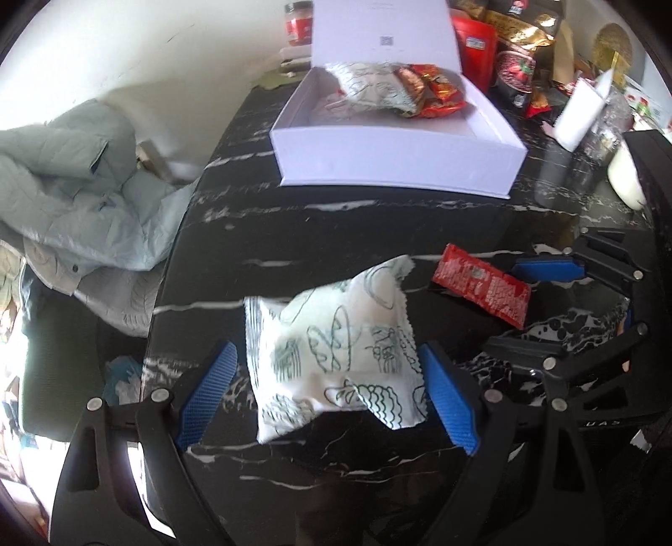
Of the two, the flat red ketchup sachet located at [481, 289] and the open white box located at [390, 155], the one nearest the camera is the flat red ketchup sachet.
Of the two, the black marble table located at [336, 234] and pixel [167, 111], the one nearest the camera is the black marble table located at [336, 234].
Of the two, pixel [292, 100] and pixel [379, 114], the one nearest the camera is pixel [292, 100].
Of the two, pixel [436, 471] and pixel [281, 125], the one nearest the camera is pixel [436, 471].
Of the two, pixel [175, 339] and pixel [286, 212], the one nearest the camera is pixel [175, 339].
The real-world distance between the flat red ketchup sachet located at [481, 289] and the black marble table located at [336, 234] is approximately 115 mm.
Pixel [167, 111] and the open white box located at [390, 155] sit about 709 mm from each other.
